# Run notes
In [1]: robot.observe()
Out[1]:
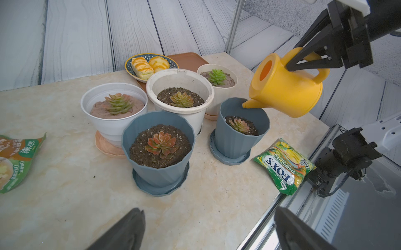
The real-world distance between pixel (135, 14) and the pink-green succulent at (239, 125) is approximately 54.0 cm.
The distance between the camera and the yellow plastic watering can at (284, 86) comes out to 27.5 cm.
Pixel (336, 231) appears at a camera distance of 35.5 cm.
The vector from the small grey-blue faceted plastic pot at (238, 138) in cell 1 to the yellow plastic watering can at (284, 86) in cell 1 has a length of 13.4 cm.
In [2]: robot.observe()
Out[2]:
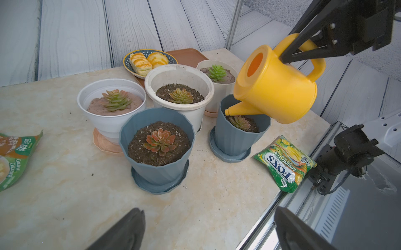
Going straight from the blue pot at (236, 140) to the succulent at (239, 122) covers 6.2 cm.
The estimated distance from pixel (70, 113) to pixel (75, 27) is 26.2 cm.
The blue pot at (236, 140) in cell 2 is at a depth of 33.4 cm.
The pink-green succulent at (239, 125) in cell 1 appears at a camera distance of 38.0 cm.
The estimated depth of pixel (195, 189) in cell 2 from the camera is 34.1 cm.
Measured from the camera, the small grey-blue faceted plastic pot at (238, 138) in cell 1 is 32.5 cm away.
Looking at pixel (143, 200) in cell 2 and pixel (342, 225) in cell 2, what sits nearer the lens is pixel (143, 200) in cell 2.
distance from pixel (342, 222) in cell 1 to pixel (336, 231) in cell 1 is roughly 3.8 cm
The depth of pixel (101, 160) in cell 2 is 33.7 cm.
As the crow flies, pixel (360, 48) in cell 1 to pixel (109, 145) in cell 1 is 50.2 cm.
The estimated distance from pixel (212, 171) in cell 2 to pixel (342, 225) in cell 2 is 36.0 cm.
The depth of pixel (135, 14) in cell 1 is 51.6 cm.
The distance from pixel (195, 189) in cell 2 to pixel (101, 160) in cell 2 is 23.7 cm.
